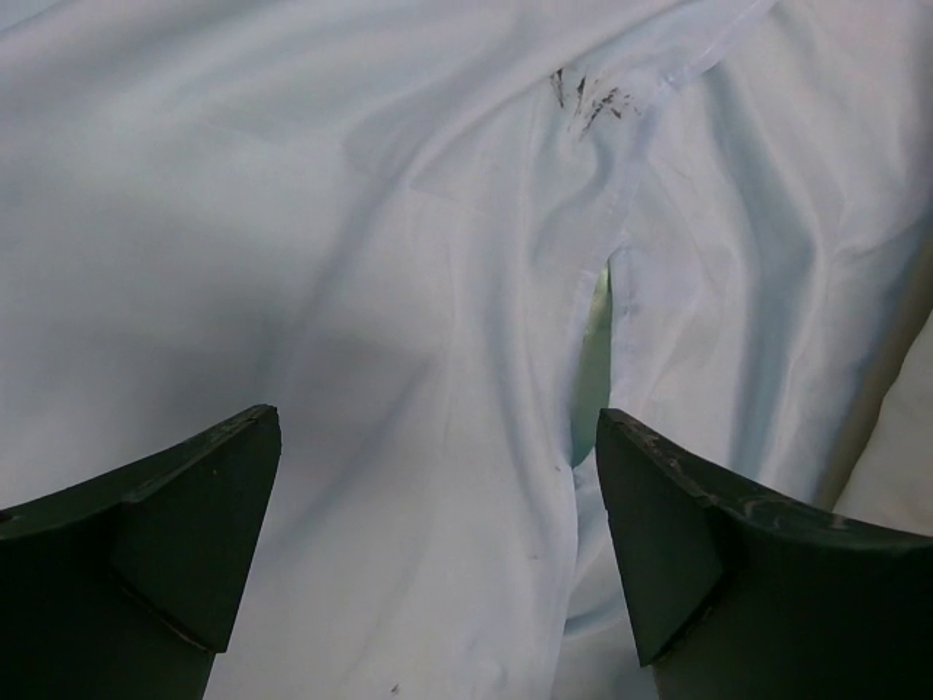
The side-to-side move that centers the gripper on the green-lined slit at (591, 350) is 7.8cm to the right.
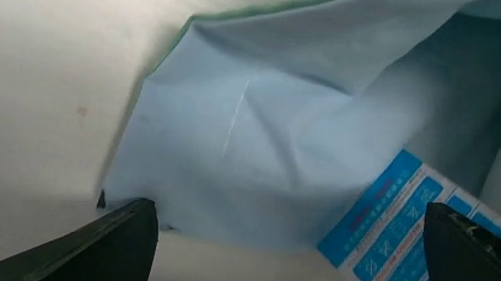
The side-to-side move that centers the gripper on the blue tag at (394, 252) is 3.4cm to the right.
